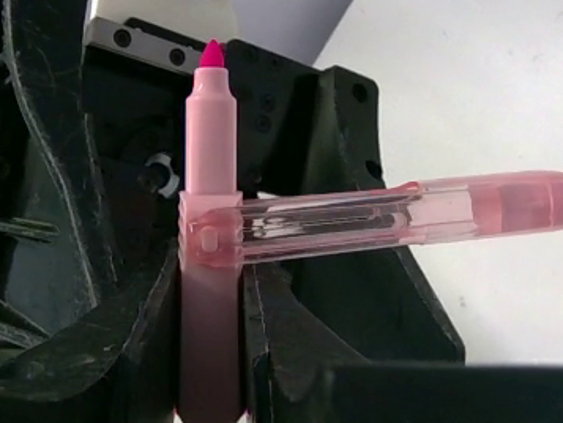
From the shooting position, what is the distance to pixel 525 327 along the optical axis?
479 mm

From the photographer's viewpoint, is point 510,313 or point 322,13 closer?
point 510,313

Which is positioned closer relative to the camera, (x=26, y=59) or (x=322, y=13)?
(x=26, y=59)

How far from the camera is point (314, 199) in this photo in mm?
124

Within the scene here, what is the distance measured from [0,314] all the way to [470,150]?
1.576ft

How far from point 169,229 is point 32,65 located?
81 mm

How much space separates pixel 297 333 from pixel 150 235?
0.116 meters

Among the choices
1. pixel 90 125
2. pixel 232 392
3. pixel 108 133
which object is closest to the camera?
pixel 232 392

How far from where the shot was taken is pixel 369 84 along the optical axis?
231 mm

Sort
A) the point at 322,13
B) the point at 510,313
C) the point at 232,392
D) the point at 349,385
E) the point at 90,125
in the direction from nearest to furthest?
the point at 349,385, the point at 232,392, the point at 90,125, the point at 510,313, the point at 322,13

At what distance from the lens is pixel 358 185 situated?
0.201 meters

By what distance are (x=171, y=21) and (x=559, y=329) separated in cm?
37.0

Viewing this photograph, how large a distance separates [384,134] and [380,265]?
0.495 m

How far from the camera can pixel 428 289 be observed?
17.0 cm

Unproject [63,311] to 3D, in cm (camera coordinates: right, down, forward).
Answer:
(-4.6, 2.1, 12.8)

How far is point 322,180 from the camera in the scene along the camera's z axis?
0.213 meters

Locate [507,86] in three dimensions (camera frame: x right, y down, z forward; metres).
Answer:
(0.194, -0.109, 0.542)

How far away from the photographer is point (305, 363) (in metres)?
0.080

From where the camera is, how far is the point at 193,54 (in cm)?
21.1

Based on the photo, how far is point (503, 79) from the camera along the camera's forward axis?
1.797 ft

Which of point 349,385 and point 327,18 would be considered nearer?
point 349,385

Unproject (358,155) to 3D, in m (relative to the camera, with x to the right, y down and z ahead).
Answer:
(0.026, -0.019, 0.211)

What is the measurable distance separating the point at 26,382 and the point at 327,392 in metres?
0.041
